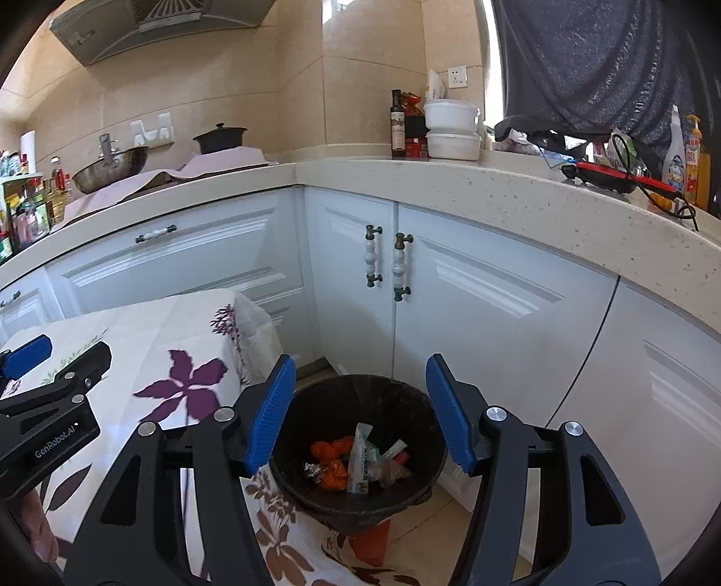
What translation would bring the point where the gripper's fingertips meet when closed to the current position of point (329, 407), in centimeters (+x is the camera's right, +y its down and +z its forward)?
(-6.1, 17.9, 35.1)

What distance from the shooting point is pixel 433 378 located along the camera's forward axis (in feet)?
0.353

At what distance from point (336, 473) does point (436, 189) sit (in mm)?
462

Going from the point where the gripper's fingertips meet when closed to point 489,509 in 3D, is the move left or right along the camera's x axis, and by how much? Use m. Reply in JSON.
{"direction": "right", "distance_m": 0.028}

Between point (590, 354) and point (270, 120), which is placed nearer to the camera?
point (590, 354)

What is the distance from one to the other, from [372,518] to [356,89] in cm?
105.2

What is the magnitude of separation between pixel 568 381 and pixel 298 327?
806mm

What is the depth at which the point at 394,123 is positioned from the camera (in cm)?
75.9

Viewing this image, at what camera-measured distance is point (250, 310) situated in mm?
480

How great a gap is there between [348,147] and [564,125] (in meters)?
0.684

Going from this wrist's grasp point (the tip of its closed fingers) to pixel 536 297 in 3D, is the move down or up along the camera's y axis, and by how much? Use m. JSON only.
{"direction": "up", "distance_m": 0.029}

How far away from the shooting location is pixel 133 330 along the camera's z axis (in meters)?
0.312

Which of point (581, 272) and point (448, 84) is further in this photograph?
point (448, 84)

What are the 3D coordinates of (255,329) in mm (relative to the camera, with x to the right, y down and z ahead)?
(-192, 70, 474)

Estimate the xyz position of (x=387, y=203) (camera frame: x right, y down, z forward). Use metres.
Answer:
(0.042, -0.143, 0.442)

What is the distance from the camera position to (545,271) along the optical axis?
24.9 cm

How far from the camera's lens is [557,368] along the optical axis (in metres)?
0.259

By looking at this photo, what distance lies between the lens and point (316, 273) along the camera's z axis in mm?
819

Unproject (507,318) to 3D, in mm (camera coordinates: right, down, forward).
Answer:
(181, 34, 312)

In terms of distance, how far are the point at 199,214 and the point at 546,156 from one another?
0.932m

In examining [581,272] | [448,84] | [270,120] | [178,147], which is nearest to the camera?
[581,272]

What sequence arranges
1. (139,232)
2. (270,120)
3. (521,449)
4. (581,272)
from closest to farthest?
(521,449), (581,272), (139,232), (270,120)

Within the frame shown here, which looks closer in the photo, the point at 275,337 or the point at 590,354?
the point at 590,354

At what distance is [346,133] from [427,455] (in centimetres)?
88.1

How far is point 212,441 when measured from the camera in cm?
6.2

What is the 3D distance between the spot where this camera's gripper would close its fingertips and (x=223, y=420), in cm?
7.3

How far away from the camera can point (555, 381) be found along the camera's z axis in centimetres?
26.2
